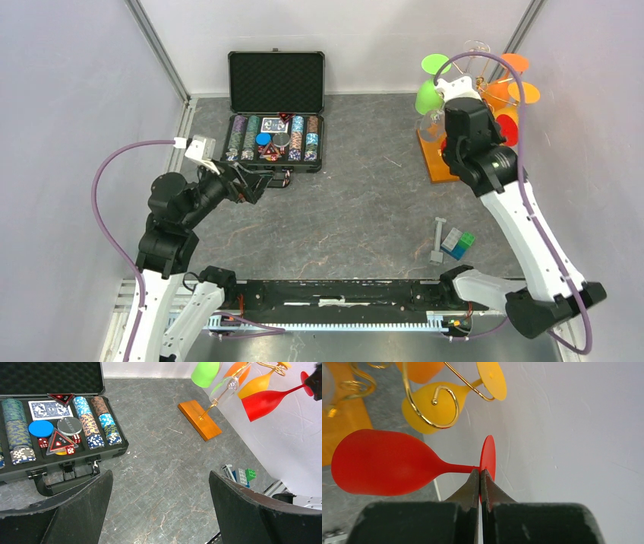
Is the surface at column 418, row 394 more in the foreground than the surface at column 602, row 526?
yes
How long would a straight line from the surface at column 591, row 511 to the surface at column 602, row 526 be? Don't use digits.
thirty-three millimetres
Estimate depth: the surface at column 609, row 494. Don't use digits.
three hundred six millimetres
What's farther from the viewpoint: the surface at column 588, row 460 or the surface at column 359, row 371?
the surface at column 359, row 371
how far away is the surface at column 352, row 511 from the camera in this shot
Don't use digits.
three hundred fifty-three millimetres
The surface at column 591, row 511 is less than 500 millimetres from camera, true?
yes
